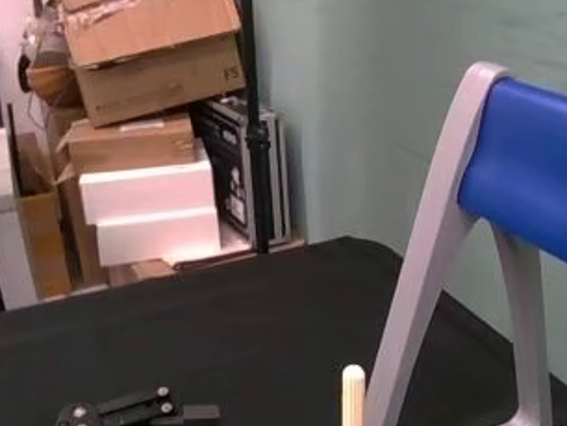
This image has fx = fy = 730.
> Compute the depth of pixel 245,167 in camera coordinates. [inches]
Approx. 66.2 in.
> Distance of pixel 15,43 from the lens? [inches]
Approx. 96.6 in.
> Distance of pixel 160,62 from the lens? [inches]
Approx. 68.3 in.
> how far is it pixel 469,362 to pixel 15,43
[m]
Approx. 2.237 m.
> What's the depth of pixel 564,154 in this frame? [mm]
Approx. 323 mm.
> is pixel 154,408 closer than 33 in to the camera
Yes.
